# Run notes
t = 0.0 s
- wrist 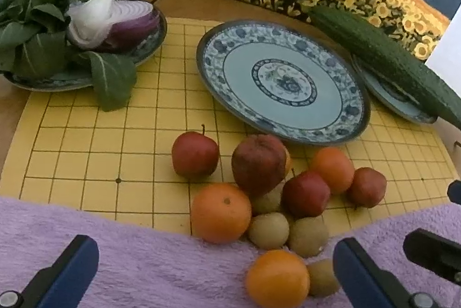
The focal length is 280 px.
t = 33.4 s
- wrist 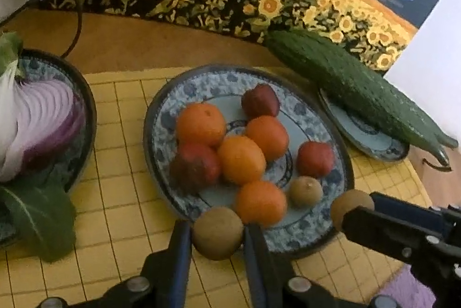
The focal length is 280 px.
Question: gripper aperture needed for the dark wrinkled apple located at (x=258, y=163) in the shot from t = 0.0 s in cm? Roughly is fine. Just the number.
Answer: 3

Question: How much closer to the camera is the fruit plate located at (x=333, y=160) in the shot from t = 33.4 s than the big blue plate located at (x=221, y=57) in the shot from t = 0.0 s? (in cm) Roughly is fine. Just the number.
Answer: 5

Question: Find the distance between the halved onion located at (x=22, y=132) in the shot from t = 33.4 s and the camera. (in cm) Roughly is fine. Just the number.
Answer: 12

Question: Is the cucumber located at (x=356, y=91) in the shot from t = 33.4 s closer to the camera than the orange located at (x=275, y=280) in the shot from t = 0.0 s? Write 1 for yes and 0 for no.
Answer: 0

